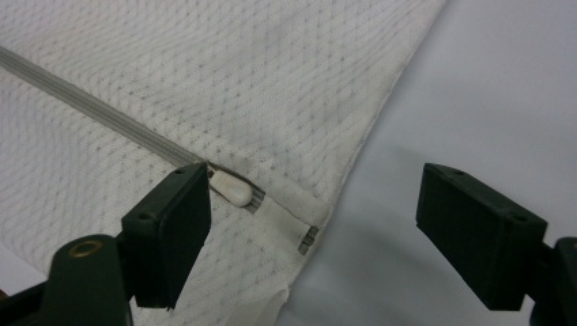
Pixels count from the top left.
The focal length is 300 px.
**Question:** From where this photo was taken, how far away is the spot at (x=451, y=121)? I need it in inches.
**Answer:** 5.4 in

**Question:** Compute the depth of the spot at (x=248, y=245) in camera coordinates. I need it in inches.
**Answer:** 5.5 in

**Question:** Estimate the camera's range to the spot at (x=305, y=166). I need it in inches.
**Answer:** 5.5 in

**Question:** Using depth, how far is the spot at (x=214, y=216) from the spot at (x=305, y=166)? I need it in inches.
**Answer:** 2.0 in

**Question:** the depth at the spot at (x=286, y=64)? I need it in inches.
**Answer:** 6.2 in

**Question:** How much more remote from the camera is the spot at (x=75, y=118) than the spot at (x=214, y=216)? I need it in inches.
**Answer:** 1.0 in

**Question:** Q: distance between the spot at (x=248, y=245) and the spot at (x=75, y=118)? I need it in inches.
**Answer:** 4.8 in

